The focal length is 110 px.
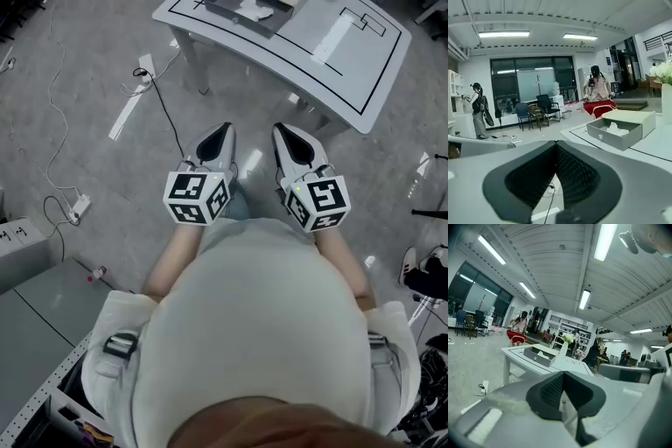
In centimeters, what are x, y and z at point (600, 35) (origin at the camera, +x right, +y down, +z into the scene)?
(145.4, -261.1, 329.3)

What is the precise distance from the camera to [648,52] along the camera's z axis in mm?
3736

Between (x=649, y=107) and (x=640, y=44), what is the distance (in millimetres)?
2887

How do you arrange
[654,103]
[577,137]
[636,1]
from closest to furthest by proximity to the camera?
[577,137]
[636,1]
[654,103]

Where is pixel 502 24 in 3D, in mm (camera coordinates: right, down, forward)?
(-1356, -1964, 1949)

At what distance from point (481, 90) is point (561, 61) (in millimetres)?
3231

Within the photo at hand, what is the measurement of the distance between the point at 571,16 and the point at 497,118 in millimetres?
3759

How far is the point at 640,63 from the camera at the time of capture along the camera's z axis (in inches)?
156.20

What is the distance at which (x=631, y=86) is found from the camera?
4537 millimetres

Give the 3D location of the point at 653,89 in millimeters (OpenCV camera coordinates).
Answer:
(3789, -727, 3821)

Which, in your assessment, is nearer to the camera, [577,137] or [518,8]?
[577,137]

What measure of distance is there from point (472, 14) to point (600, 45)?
14.792 feet

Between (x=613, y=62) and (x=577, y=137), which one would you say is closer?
(x=577, y=137)

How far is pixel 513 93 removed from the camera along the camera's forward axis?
3.904m

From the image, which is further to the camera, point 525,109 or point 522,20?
point 525,109

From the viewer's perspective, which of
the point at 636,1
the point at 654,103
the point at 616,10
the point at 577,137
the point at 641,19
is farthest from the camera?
the point at 654,103

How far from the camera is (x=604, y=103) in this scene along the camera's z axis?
194.9 cm

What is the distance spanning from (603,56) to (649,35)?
7.534ft

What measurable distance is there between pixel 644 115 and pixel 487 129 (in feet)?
13.586

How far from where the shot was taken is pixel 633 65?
14.194ft

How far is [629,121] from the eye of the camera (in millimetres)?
451

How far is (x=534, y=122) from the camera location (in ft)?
12.475

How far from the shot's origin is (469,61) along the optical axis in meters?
2.954
